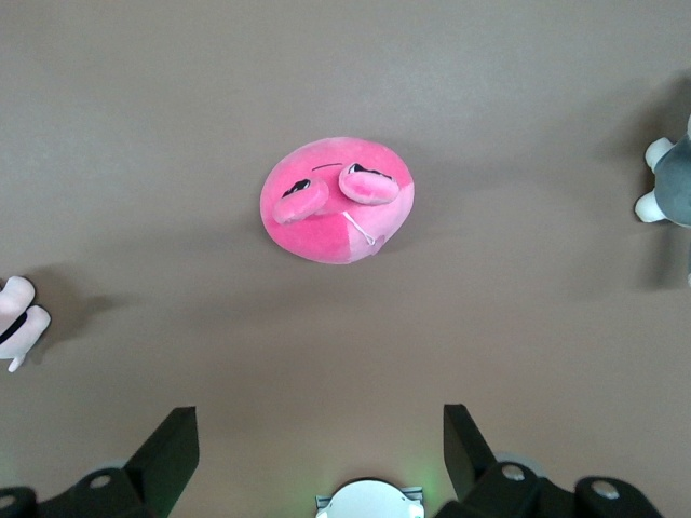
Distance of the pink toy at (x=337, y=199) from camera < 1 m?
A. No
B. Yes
B. Yes
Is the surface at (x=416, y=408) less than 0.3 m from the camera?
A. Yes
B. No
B. No
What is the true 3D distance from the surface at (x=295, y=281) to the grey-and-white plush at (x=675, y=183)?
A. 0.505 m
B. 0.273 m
A. 0.505 m
